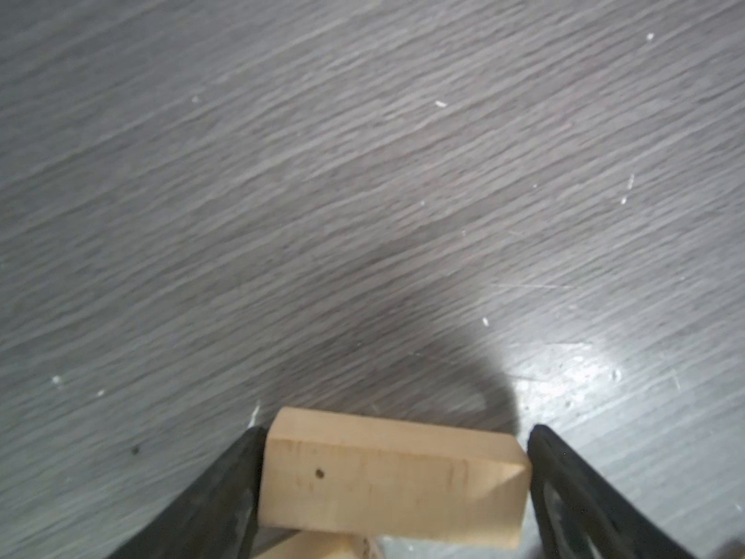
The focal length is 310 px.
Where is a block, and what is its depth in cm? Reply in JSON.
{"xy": [357, 474], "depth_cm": 8.1}
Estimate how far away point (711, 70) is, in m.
0.098
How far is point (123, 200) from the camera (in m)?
0.090
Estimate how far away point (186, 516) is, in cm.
6.3
